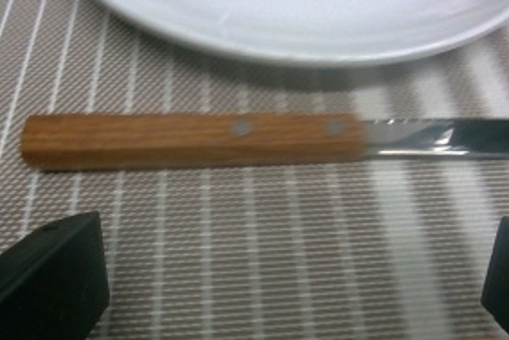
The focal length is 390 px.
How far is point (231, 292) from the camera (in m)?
0.10
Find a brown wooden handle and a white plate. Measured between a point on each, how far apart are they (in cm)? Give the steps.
Brown wooden handle: at (69, 141), depth: about 11.0 cm
White plate: at (331, 33), depth: about 14.0 cm
Gap across the image: about 9.1 cm
Depth gap = 14.0 - 11.0 = 3.0 cm
Distance = sqrt(gap across the image^2 + depth gap^2) = sqrt(9.1^2 + 3.0^2) = 9.6 cm
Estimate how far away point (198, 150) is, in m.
0.11
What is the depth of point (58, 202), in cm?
11.4
